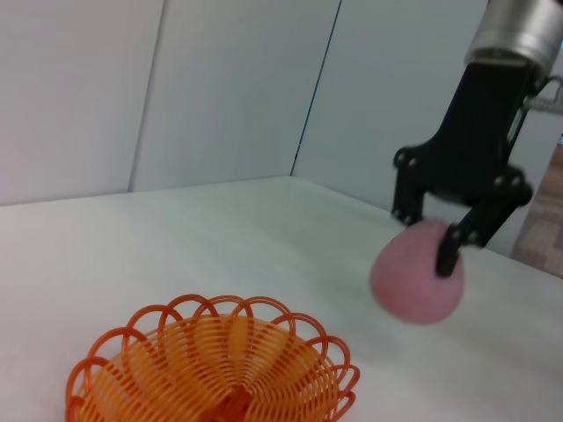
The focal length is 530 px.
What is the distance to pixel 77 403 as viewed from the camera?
229 mm

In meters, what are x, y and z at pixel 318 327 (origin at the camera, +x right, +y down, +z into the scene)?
(0.026, 0.070, 0.328)

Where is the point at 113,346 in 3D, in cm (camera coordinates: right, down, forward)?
(-9.8, 8.1, 32.6)

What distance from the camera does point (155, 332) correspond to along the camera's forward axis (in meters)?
0.29

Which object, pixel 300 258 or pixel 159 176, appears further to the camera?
pixel 159 176

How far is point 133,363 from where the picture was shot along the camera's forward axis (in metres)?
0.27

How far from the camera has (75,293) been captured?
371 millimetres

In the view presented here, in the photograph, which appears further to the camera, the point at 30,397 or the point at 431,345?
the point at 431,345

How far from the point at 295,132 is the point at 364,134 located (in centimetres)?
10.8

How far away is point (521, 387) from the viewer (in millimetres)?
408

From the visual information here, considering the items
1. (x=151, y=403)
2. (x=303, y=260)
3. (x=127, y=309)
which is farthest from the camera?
(x=303, y=260)

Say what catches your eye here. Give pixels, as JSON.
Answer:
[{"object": "peach", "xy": [413, 276]}]

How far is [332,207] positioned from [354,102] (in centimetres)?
17.5

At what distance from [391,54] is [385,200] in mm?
219

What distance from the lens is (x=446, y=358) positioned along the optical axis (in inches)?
16.66

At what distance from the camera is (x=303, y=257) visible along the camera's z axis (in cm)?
55.1

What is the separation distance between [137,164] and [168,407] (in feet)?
1.21

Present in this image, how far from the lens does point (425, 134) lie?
791 mm
